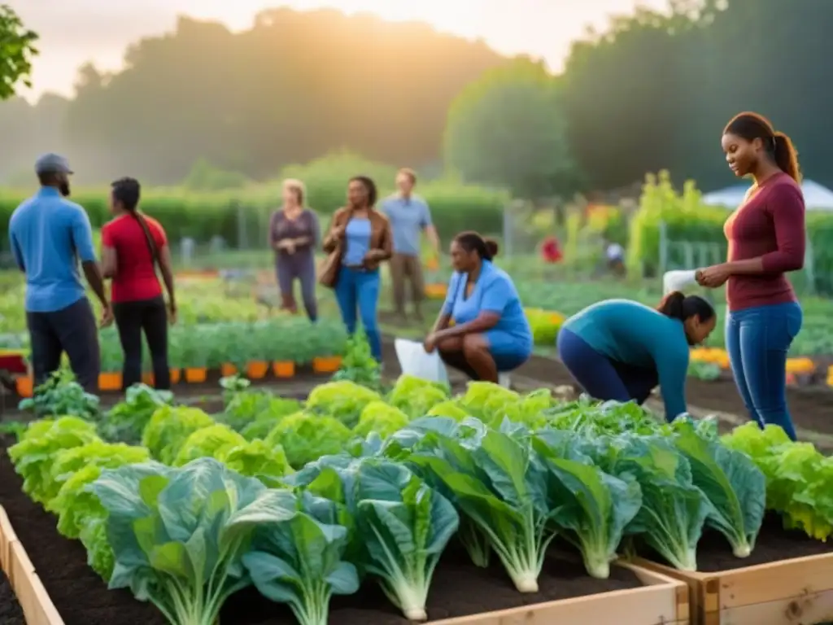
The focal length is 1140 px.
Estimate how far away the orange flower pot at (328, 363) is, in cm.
976.6
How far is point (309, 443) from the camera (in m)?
4.973
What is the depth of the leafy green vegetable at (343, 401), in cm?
579.3
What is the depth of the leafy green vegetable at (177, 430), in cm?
522.7
